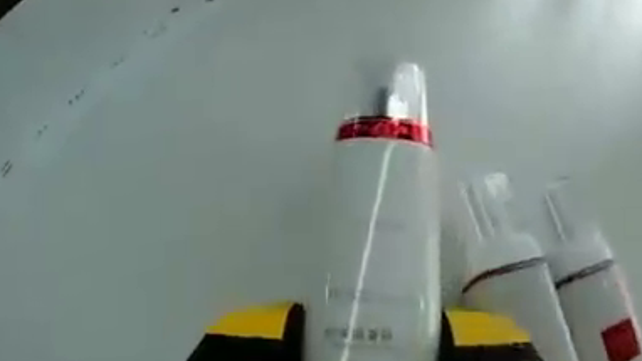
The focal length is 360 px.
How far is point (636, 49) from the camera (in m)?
0.252
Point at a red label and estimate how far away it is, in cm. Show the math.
Pixel: (363, 126)
Edges: (340, 127), (431, 133)
Size in the image = √((431 - 340)² + (133 - 127)²) = 91 px
Physical size ≈ 3.3 cm
Depth = focal length · physical size / size in the image = 360 · 3.3 / 91 = 13.1 cm
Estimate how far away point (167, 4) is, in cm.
28.3
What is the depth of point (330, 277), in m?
0.095
